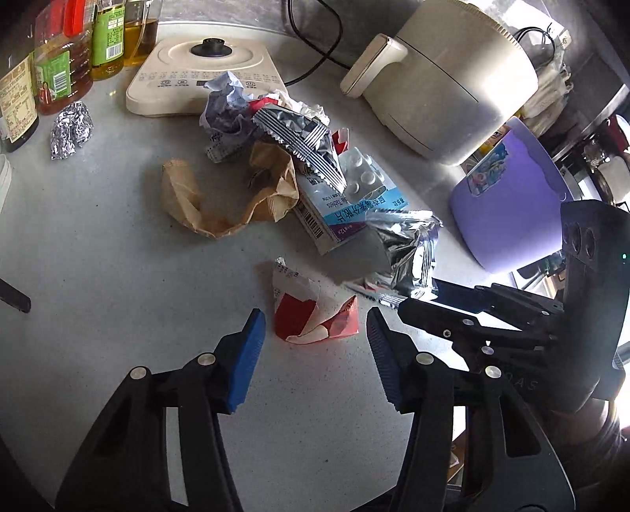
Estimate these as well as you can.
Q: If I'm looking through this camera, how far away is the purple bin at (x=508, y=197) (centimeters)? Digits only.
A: 20.1
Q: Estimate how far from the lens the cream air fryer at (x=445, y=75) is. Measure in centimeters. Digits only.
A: 20.9
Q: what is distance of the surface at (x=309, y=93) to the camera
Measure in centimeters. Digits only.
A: 28.4
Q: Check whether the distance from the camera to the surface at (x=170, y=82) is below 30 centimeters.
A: Yes
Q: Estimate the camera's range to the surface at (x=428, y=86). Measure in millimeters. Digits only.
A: 233
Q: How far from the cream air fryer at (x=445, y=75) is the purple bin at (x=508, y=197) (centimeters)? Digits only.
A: 16.9
